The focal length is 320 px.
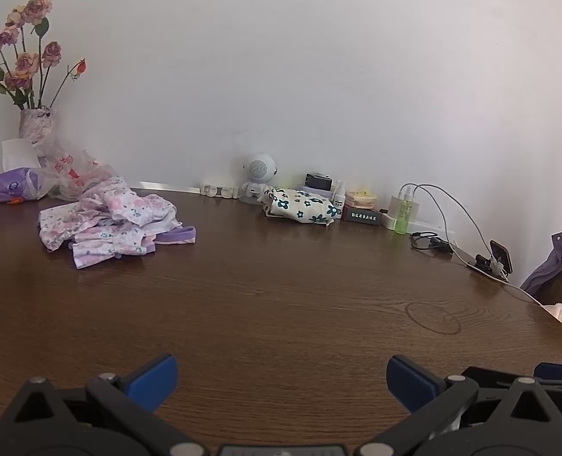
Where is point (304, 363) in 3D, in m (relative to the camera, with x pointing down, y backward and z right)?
(0.107, -0.239, 0.018)

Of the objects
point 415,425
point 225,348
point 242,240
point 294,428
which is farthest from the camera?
point 242,240

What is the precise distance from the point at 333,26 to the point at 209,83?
0.379 m

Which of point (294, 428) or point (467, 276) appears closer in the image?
point (294, 428)

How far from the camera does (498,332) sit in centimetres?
34.3

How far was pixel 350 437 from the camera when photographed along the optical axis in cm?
16.9

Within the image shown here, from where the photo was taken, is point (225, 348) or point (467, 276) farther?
point (467, 276)

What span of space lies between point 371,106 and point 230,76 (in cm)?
39.4

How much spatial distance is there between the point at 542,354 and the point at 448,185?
0.710 m

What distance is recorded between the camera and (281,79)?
2.691ft

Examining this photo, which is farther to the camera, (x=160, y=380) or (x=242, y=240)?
(x=242, y=240)

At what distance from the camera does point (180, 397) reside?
0.596ft

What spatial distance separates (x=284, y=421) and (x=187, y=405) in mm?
63

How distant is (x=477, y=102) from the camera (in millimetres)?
848

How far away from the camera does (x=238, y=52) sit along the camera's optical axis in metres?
0.792

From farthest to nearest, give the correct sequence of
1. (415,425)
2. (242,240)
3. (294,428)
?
(242,240), (294,428), (415,425)

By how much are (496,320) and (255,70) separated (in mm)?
800

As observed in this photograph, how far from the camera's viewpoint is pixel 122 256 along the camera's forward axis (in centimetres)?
38.0

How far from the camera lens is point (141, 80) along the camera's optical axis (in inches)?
31.03

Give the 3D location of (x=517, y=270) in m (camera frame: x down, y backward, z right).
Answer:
(0.123, -1.007, 0.918)

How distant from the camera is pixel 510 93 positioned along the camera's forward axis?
0.839 m

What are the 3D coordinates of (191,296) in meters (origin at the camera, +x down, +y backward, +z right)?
(0.068, -0.315, -0.092)

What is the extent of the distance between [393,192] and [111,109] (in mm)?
857
